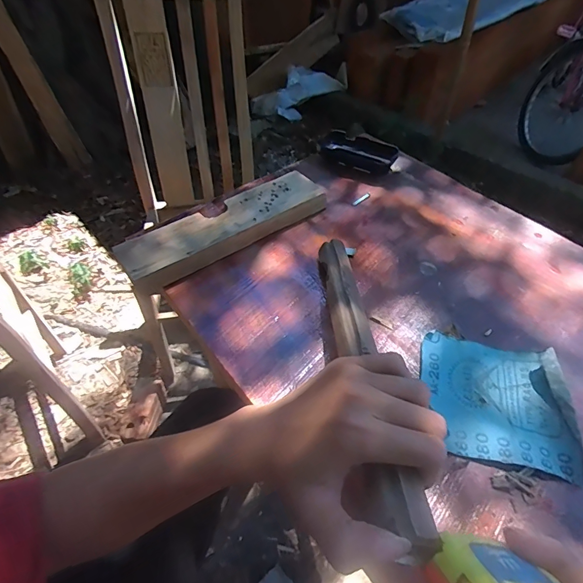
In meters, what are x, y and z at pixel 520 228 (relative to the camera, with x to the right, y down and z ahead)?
(0.274, -0.075, 0.459)

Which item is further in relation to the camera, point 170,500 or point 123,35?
point 123,35

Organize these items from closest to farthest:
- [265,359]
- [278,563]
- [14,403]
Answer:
[265,359] < [278,563] < [14,403]

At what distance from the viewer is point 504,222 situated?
46.7 centimetres

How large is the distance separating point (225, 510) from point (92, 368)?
703 mm

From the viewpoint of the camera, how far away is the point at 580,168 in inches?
78.04

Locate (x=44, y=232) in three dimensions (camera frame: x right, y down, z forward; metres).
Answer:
(-1.305, -0.313, 2.044)

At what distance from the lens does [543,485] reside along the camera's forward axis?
0.897 ft

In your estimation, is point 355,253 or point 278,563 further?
point 278,563

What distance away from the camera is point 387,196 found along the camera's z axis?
1.645 ft

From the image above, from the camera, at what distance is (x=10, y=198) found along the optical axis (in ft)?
7.700

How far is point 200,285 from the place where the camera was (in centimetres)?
40.9

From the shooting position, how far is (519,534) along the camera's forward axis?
20.6 centimetres

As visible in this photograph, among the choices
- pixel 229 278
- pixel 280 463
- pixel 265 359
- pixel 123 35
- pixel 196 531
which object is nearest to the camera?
pixel 280 463

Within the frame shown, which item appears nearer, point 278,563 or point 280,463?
point 280,463

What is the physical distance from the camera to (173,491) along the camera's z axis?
0.956 ft

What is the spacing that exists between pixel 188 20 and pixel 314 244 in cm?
104.4

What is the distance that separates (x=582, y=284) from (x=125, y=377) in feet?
4.414

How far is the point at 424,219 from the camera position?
47.1cm

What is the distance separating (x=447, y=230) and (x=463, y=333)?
0.148 metres

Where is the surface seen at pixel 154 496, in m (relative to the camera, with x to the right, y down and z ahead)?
(-0.105, 0.156, 0.294)

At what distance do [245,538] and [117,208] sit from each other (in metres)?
1.737

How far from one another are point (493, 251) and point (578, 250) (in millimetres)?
97
